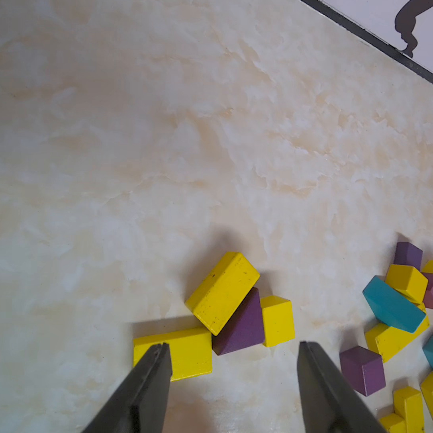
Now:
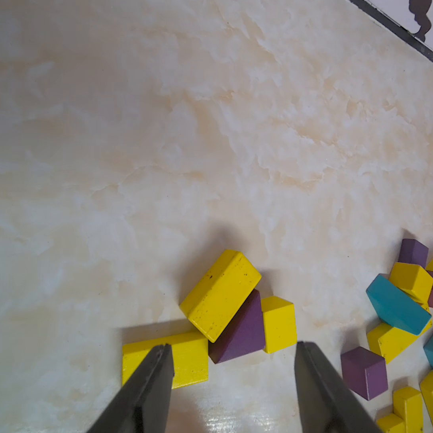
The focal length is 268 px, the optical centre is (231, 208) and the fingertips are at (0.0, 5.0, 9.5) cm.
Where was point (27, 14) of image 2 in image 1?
[53, 48]
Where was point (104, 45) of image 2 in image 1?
[117, 72]
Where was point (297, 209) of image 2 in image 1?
[294, 214]
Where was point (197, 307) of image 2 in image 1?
[201, 302]
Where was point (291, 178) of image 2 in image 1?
[287, 186]
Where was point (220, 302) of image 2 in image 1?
[221, 298]
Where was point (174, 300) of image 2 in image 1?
[181, 298]
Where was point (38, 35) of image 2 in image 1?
[62, 65]
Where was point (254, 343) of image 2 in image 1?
[254, 337]
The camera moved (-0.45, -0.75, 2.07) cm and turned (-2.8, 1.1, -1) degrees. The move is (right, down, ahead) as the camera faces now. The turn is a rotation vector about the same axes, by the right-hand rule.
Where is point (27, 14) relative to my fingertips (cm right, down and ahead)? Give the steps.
Same point in image 1: (53, 48)
Lens distortion: small
Without the rotation = (53, 48) rotated by (2.8, -1.1, 1) degrees = (43, 24)
Shift in x = 43 - 27 = 16 px
Pixels from centre = 43 - 231 = -188 px
Depth = (focal length * move right - pixels from centre * move ahead) / shift = (268 * (-0.45) - (-188) * 2.07) / 16 = (-120.6 - (-389.16)) / 16 = 268.56 / 16 = 16.8 cm
Right of the camera: about -12.9 cm
Down from the camera: about -11.5 cm
Offset = (right, down, depth) - fingertips = (-12.9, -11.5, 16.8) - (0.0, 5.0, 9.5) = (-12.9, -16.5, 7.3) cm
Is that point where the fingertips would close? no
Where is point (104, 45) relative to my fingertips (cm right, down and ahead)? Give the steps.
Same point in image 1: (117, 72)
Lens distortion: small
Without the rotation = (117, 72) rotated by (2.8, -1.1, 1) degrees = (110, 52)
Shift in y = 52 - 45 = 7 px, too small to triangulate
Depth by eye: about 19.5 cm
Right of the camera: about -9.3 cm
Down from the camera: about -11.1 cm
Offset = (right, down, depth) - fingertips = (-9.3, -11.1, 19.5) - (0.0, 5.0, 9.5) = (-9.3, -16.1, 10.0) cm
Is that point where the fingertips would close? no
